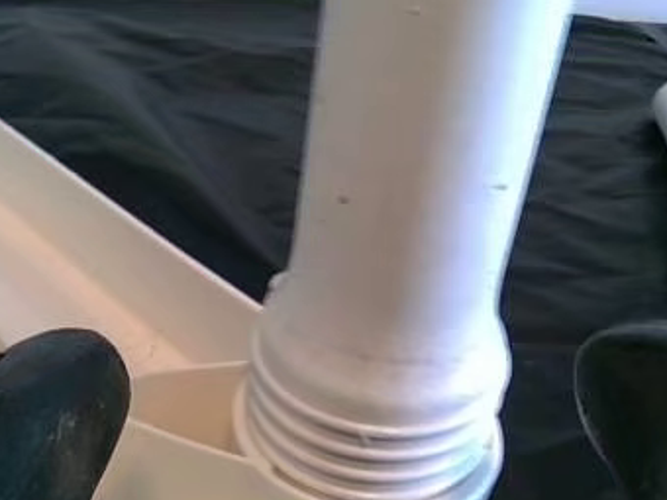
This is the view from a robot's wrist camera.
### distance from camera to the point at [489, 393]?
0.152 m, roughly.

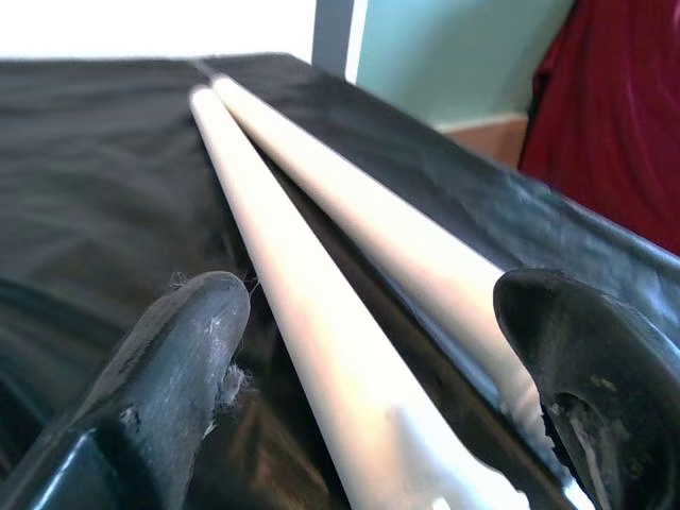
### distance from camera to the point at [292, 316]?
0.166 m, roughly.

